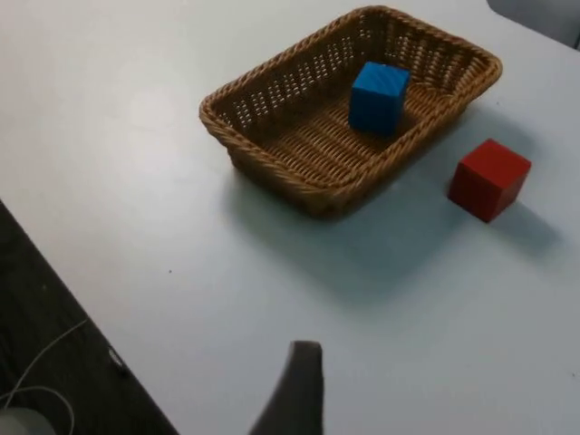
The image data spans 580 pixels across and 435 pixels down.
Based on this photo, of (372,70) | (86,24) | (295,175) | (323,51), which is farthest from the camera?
(86,24)

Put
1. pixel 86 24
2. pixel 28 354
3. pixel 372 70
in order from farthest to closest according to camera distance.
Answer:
pixel 28 354
pixel 86 24
pixel 372 70

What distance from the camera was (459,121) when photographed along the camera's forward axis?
25.08 inches

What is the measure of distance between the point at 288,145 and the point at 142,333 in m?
0.254

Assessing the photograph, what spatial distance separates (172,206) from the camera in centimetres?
55.4

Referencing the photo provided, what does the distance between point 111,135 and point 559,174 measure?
0.485 meters

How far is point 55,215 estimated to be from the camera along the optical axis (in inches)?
21.54

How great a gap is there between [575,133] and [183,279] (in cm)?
45.9

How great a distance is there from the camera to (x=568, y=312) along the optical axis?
1.550ft

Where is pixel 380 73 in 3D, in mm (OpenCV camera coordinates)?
(96, -169, 587)

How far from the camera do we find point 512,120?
63.7 centimetres

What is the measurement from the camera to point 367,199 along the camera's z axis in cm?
55.8

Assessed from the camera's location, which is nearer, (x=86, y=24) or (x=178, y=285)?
(x=178, y=285)

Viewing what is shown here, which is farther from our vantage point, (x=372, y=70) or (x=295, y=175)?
(x=372, y=70)

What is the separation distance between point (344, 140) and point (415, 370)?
0.269m

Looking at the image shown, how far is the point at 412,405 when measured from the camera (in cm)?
42.0

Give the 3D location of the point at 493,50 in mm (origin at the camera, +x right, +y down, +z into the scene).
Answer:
(267, -240, 730)

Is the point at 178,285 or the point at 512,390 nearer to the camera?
the point at 512,390

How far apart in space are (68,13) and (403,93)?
510 mm

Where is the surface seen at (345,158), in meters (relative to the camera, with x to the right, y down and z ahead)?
(0.060, -0.080, 0.582)

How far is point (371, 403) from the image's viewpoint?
42.0 centimetres

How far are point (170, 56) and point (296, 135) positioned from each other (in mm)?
236

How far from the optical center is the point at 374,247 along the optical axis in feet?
1.700
